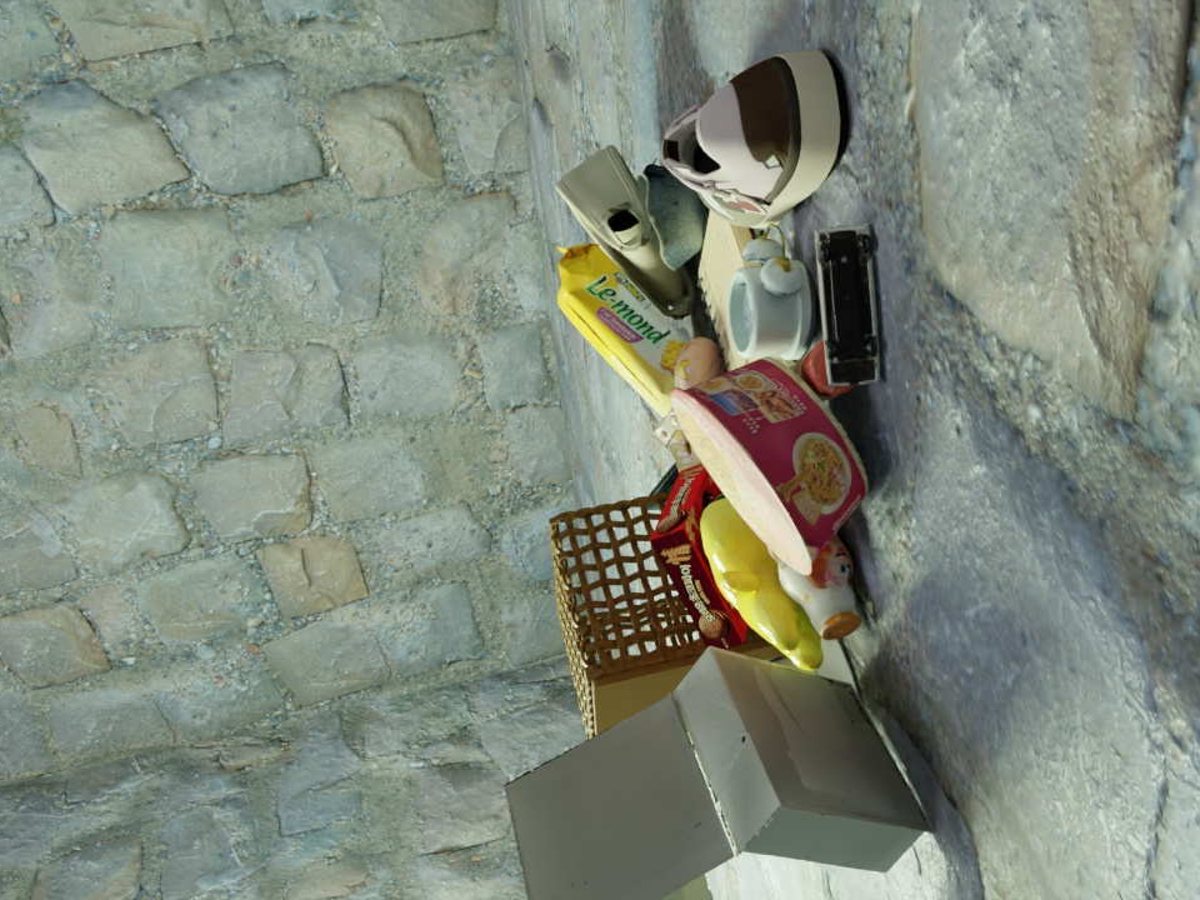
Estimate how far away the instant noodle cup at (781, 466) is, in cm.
89.4
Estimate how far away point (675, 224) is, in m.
1.156
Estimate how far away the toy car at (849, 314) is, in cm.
80.6
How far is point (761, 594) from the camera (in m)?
0.997
